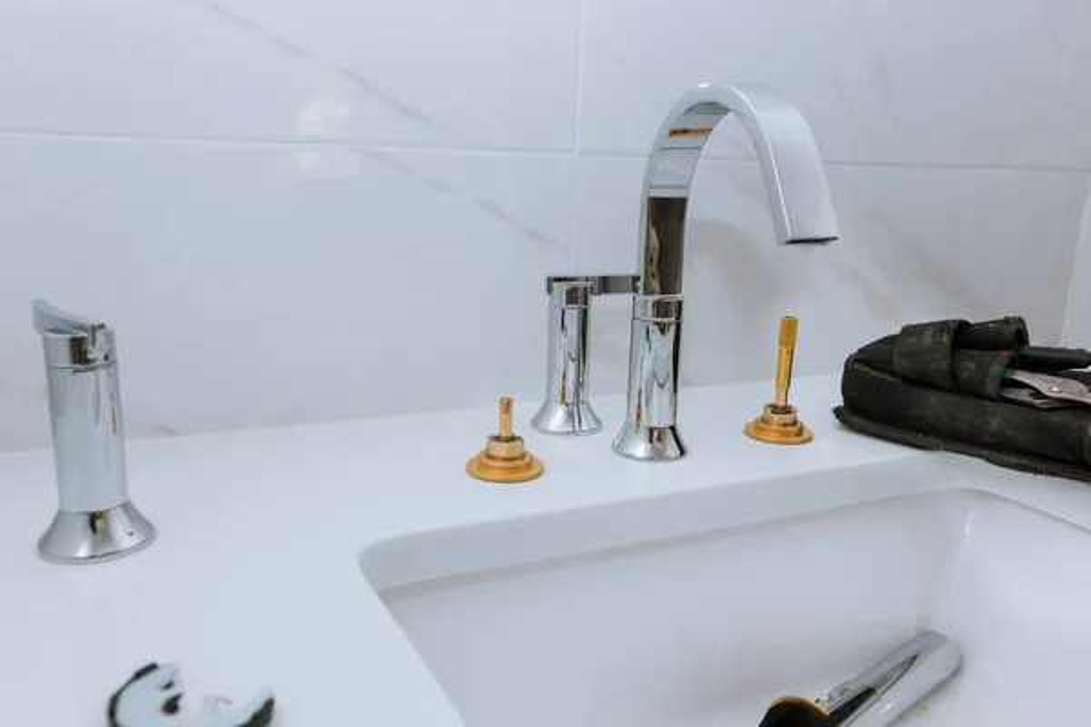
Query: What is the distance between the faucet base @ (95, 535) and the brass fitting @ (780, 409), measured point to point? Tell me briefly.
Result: roughly 41.8 cm
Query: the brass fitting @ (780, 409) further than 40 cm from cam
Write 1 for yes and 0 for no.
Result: 1
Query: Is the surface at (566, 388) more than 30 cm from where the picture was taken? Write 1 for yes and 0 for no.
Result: 1
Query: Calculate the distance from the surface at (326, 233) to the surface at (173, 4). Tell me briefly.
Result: Around 15.5 cm.
